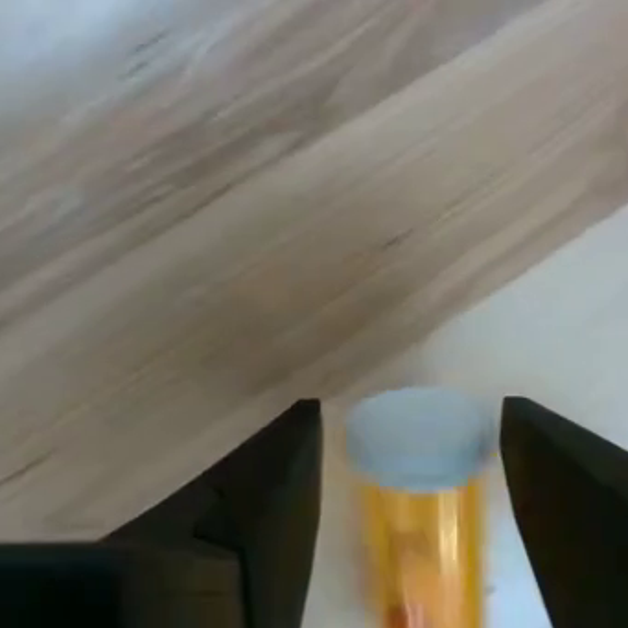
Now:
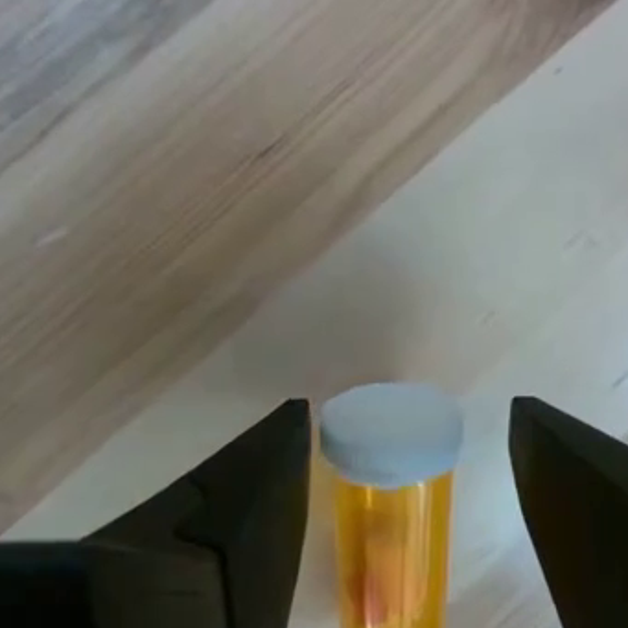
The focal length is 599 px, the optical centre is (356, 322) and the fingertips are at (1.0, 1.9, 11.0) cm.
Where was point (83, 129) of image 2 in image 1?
[238, 205]
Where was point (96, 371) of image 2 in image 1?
[214, 413]
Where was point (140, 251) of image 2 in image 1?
[268, 314]
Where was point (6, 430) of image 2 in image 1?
[119, 459]
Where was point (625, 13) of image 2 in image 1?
out of view
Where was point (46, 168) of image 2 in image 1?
[201, 233]
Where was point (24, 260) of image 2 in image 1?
[166, 310]
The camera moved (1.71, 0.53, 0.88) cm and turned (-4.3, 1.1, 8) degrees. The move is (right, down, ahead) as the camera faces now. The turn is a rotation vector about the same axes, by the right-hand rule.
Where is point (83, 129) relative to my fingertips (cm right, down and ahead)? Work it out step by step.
Match in image 1: (238, 205)
Lens distortion: small
Without the rotation = (238, 205) rotated by (4.3, -1.1, -8) degrees = (205, 176)
Shift in x = 205 - 83 = 122 px
Pixels from centre = 205 - 356 = -151 px
Depth = (focal length * move right - pixels from centre * move ahead) / shift = (599 * 1.71 - (-151) * 0.88) / 122 = (1024.29 - (-132.88)) / 122 = 1157.17 / 122 = 9.5 cm
Right of the camera = (x - centre x) * depth / focal length = (83 - 356) * 9.5 / 599 = -4.3 cm
Down from the camera = (y - centre y) * depth / focal length = (129 - 322) * 9.5 / 599 = -3.1 cm
Offset = (right, down, depth) - fingertips = (-4.3, -3.1, 9.5) - (1.0, 1.9, 11.0) = (-5.3, -5.0, -1.5) cm
Is that point where the fingertips would close? no
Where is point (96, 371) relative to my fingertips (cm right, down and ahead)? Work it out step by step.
Match in image 1: (214, 413)
Lens distortion: small
Without the rotation = (214, 413) rotated by (4.3, -1.1, -8) degrees = (214, 387)
Shift in x = 214 - 96 = 118 px
Pixels from centre = 214 - 356 = -142 px
Depth = (focal length * move right - pixels from centre * move ahead) / shift = (599 * 1.71 - (-142) * 0.88) / 118 = (1024.29 - (-124.96)) / 118 = 1149.25 / 118 = 9.7 cm
Right of the camera = (x - centre x) * depth / focal length = (96 - 356) * 9.7 / 599 = -4.2 cm
Down from the camera = (y - centre y) * depth / focal length = (371 - 322) * 9.7 / 599 = 0.8 cm
Offset = (right, down, depth) - fingertips = (-4.2, 0.8, 9.7) - (1.0, 1.9, 11.0) = (-5.2, -1.1, -1.3) cm
Is that point where the fingertips would close? no
